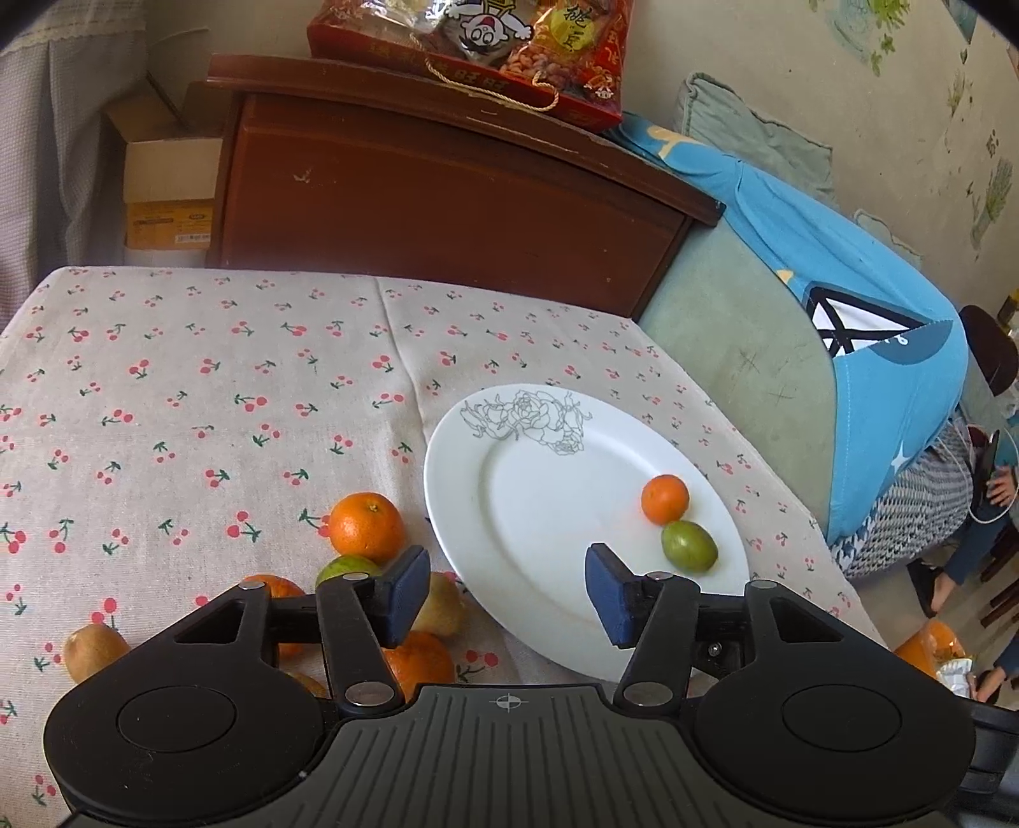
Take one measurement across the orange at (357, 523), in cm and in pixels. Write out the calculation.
Physical size ≈ 3.3 cm
Edge pixels: (328, 517), (405, 534)
Size in the image = sqrt((405 - 328)^2 + (534 - 517)^2) = 79 px
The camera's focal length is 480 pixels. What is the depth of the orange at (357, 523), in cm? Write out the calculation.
Distance from the camera = focal length * physical size / size in the image = 480 * 3.3 / 79 = 20.1 cm
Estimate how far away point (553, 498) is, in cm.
26.2
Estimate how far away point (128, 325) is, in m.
0.227
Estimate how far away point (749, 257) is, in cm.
39.6
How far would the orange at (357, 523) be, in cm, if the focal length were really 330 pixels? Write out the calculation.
Distance from the camera = focal length * physical size / size in the image = 330 * 3.3 / 79 = 13.8 cm
